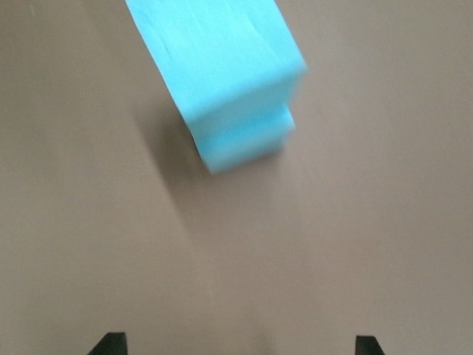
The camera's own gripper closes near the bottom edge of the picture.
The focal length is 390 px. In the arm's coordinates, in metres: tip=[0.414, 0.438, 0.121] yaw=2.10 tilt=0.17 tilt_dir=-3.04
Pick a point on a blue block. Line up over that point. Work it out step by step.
Blue block: at (208, 18)
Spot straight below the gripper: (242, 288)
Gap right in the picture ≈ -0.014 m
Gap up in the picture ≈ 0.140 m
Picture right, in the arm's axes = (cos(yaw), sin(yaw)) = (cos(2.10), sin(2.10)) = (-0.505, 0.863)
Picture up, in the arm's axes = (-sin(yaw), cos(yaw)) = (-0.863, -0.505)
Move = gap right × picture right + gap up × picture up = -0.014 × (-0.505, 0.863) + 0.140 × (-0.863, -0.505) = (-0.114, -0.083) m
New position = tip + move = (0.414, 0.438) + (-0.114, -0.083) = (0.300, 0.355) m
Length of the move = √((-0.114)² + (-0.083)²) = 0.141 m
Already lined up (within 0.02 m)? 0.141 ≥ 0.02, so no
